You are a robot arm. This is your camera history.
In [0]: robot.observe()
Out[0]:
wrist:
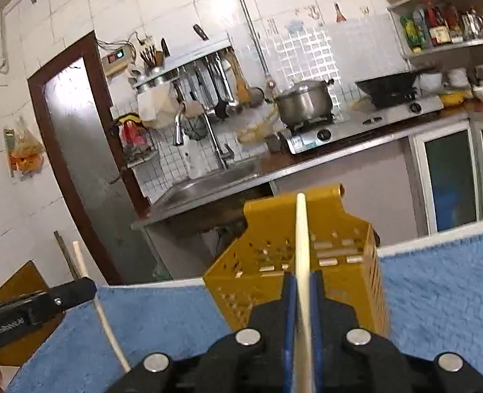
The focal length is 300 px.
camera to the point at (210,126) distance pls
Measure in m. 1.51 m
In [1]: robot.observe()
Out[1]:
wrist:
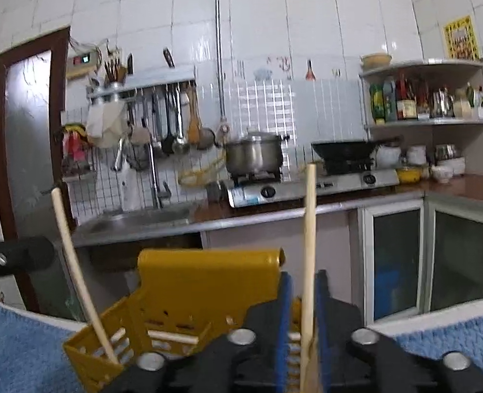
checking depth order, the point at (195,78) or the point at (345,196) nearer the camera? The point at (345,196)
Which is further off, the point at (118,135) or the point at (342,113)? The point at (342,113)
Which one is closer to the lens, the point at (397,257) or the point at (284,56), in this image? The point at (397,257)
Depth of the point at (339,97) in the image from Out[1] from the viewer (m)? 1.59 m
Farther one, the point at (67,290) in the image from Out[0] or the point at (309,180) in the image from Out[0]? The point at (309,180) in the image from Out[0]
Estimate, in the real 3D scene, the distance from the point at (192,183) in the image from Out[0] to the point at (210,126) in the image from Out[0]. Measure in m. 0.30 m
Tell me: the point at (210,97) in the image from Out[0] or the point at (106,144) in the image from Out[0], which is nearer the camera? The point at (210,97) in the image from Out[0]
